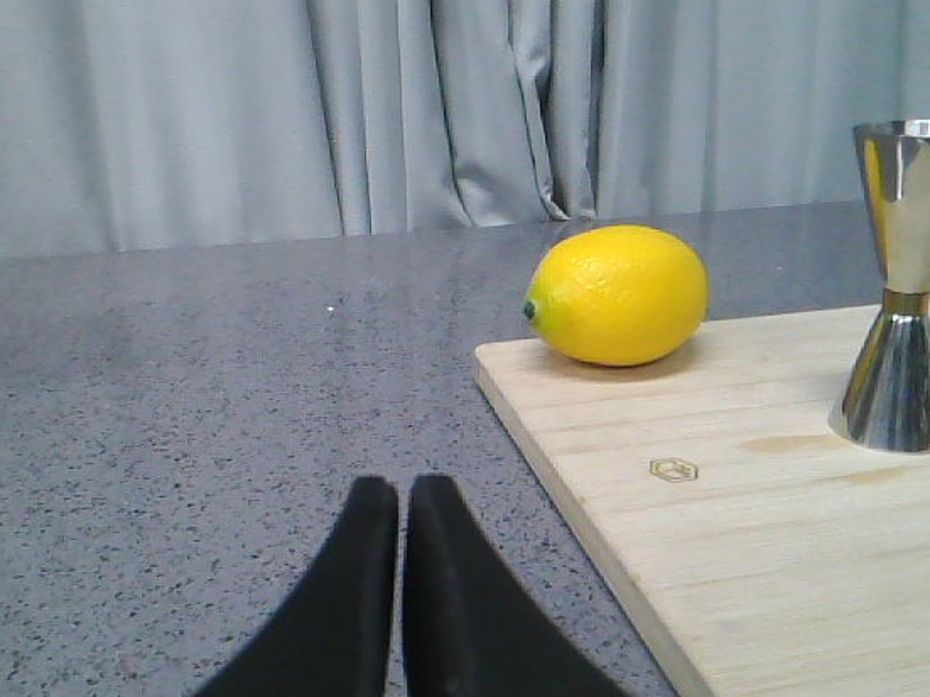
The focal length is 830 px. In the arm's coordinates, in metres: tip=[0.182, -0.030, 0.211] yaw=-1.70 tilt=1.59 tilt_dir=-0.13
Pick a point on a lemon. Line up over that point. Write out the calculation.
Lemon: at (618, 291)
Where the gripper would land: below the picture
Error right in the picture ≈ 0.094 m
Error up in the picture ≈ 0.238 m
Picture right, in the arm's axes = (cos(yaw), sin(yaw)) = (cos(-1.70), sin(-1.70)) = (-0.129, -0.992)
Picture up, in the arm's axes = (-sin(yaw), cos(yaw)) = (0.992, -0.129)
Move = error right × picture right + error up × picture up = 0.094 × (-0.129, -0.992) + 0.238 × (0.992, -0.129) = (0.224, -0.124) m
Goal = tip + move = (0.182, -0.030) + (0.224, -0.124) = (0.406, -0.154) m
Length of the move = √(0.224² + (-0.124)²) = 0.256 m
Lined up to begin with (within 0.02 m)? 0.256 ≥ 0.02, so no
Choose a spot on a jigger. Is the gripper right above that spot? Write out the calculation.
Jigger: at (888, 409)
Where the gripper would land: below the picture
Error right in the picture ≈ 0.178 m
Error up in the picture ≈ 0.176 m
Picture right, in the arm's axes = (cos(yaw), sin(yaw)) = (cos(-1.70), sin(-1.70)) = (-0.129, -0.992)
Picture up, in the arm's axes = (-sin(yaw), cos(yaw)) = (0.992, -0.129)
Move = error right × picture right + error up × picture up = 0.178 × (-0.129, -0.992) + 0.176 × (0.992, -0.129) = (0.152, -0.199) m
Goal = tip + move = (0.182, -0.030) + (0.152, -0.199) = (0.334, -0.229) m
Length of the move = √(0.152² + (-0.199)²) = 0.250 m
Lined up (within 0.02 m)? 0.250 ≥ 0.02, so no
